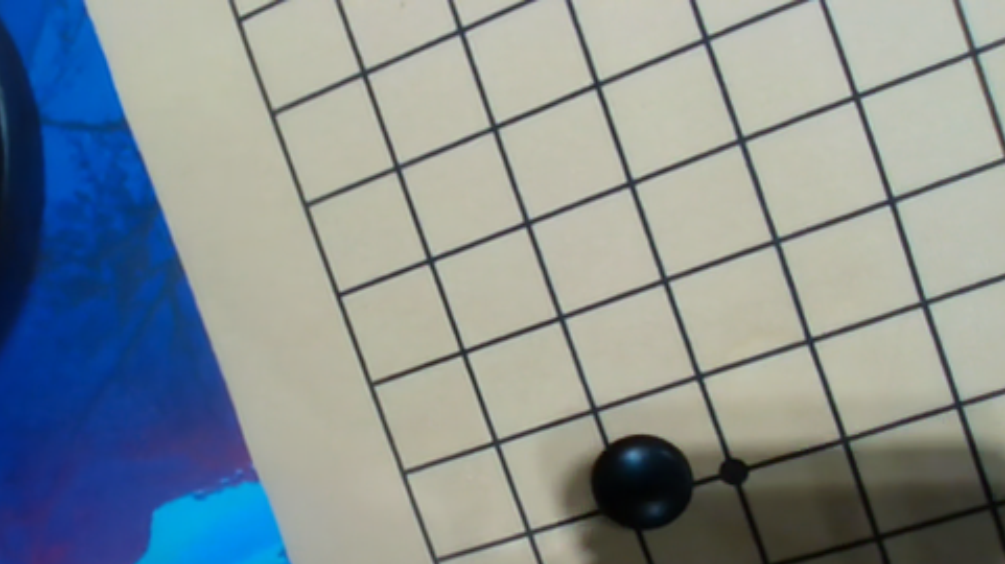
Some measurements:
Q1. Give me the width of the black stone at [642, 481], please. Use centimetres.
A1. 2.2 centimetres

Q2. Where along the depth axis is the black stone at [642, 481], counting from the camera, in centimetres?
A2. 21.3 centimetres

